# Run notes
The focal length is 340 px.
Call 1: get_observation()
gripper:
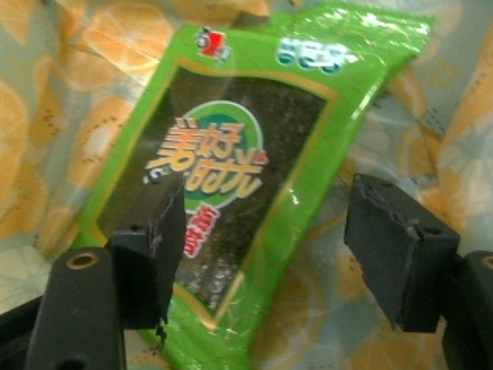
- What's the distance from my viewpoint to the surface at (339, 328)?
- Approx. 14.0 cm.
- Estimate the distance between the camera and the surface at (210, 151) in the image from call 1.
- Approx. 14.4 cm.
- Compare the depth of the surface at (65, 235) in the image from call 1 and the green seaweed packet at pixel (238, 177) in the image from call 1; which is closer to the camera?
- The green seaweed packet at pixel (238, 177) in the image from call 1.
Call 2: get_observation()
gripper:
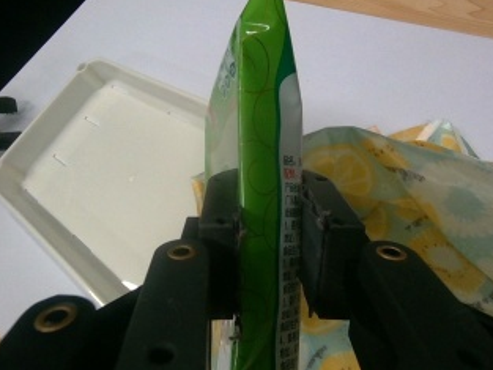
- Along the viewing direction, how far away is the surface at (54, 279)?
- Approx. 35.0 cm.
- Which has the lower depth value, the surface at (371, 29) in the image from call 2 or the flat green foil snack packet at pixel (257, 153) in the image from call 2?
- The flat green foil snack packet at pixel (257, 153) in the image from call 2.
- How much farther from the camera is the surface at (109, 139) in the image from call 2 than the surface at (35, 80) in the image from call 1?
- 27.0 cm.
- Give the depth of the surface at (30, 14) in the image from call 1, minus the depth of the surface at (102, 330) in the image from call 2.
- 8.4 cm.
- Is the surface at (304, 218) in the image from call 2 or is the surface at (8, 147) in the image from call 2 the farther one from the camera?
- The surface at (8, 147) in the image from call 2.
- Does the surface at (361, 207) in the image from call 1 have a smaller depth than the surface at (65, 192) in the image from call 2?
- Yep.
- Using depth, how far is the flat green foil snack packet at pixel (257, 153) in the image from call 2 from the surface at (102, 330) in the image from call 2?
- Approx. 5.1 cm.
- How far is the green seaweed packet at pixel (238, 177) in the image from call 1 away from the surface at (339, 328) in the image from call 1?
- Approx. 7.3 cm.
